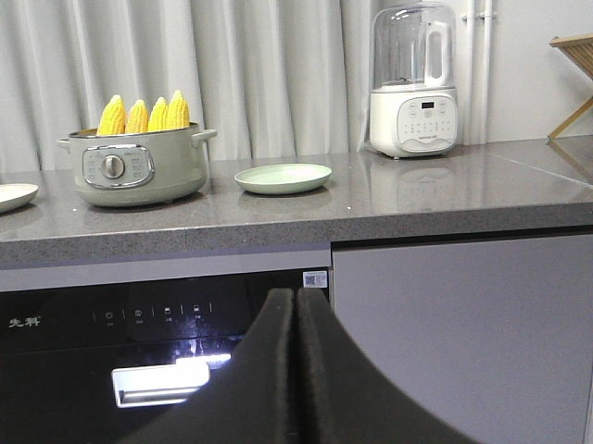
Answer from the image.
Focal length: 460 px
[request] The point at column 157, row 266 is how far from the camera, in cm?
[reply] 73.8 cm
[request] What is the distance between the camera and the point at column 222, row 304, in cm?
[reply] 76.5 cm
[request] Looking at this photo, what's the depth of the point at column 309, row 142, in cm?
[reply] 133.4 cm
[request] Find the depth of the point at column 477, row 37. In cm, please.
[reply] 126.0 cm
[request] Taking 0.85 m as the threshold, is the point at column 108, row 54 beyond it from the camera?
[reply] yes
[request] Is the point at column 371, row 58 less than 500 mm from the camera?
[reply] no
